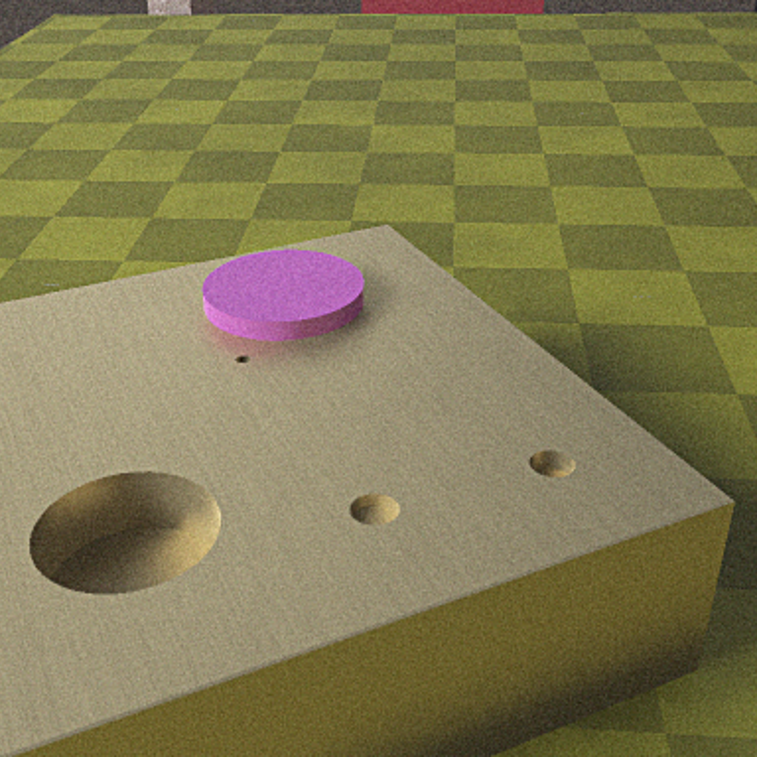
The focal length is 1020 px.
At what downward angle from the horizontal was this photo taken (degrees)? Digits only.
32
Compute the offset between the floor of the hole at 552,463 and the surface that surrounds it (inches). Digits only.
0.2
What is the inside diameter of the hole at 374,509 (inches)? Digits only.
0.4
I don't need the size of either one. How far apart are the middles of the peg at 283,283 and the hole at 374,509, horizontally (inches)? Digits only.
4.0
